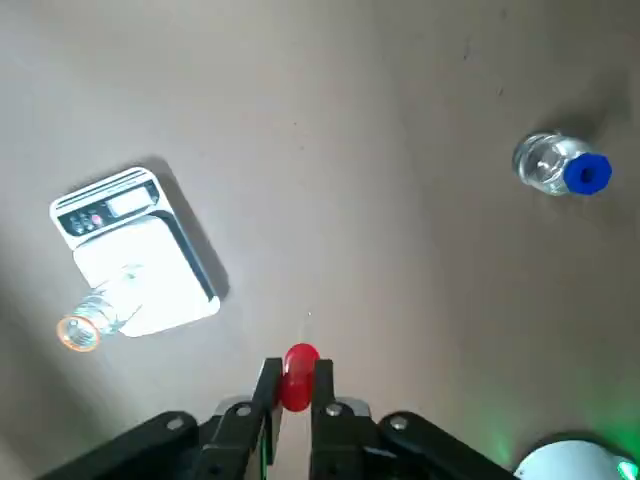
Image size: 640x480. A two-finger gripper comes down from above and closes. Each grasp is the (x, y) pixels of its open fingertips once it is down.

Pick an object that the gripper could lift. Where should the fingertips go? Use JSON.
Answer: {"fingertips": [[84, 283], [123, 345]]}

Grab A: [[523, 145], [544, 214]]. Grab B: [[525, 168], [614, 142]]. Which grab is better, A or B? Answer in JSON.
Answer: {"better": "B", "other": "slips"}

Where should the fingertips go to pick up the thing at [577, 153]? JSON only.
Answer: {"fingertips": [[563, 211], [585, 124]]}

